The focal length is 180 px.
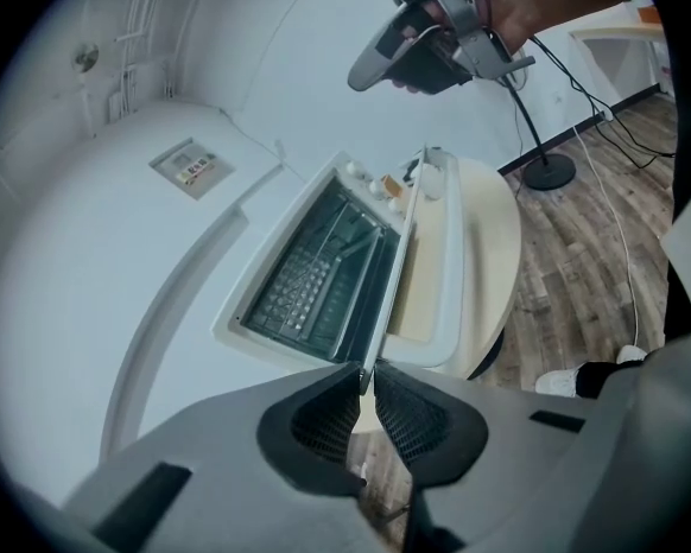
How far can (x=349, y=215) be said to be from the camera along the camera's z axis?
417mm

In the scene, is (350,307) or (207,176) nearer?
(350,307)

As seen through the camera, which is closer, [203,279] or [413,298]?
[413,298]

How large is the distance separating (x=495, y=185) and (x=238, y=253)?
1.478 m

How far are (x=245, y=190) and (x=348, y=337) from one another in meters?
1.456

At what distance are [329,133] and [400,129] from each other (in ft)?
1.916

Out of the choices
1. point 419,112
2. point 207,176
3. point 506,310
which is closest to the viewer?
point 506,310

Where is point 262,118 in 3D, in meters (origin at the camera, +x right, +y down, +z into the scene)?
(-0.773, -1.421, 1.233)

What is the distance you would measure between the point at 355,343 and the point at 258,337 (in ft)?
0.620

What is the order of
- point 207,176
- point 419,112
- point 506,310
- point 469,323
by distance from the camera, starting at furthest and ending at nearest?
point 207,176
point 419,112
point 469,323
point 506,310

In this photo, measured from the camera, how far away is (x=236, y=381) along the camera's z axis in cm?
98.0

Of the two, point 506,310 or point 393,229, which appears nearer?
point 506,310

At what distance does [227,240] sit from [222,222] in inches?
5.58

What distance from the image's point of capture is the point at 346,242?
0.521 metres

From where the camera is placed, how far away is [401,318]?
345 millimetres

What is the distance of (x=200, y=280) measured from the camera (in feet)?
3.396

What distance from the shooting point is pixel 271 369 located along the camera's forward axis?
1.136 metres

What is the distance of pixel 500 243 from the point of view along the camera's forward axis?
8.95 inches

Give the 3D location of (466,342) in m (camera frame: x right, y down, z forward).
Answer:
(0.164, 0.092, 0.209)

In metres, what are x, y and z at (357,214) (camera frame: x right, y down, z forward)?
(0.028, -0.147, 0.407)

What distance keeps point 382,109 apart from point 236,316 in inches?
62.07

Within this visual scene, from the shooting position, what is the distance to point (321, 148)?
4.543 feet

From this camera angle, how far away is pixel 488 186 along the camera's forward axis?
0.968 ft
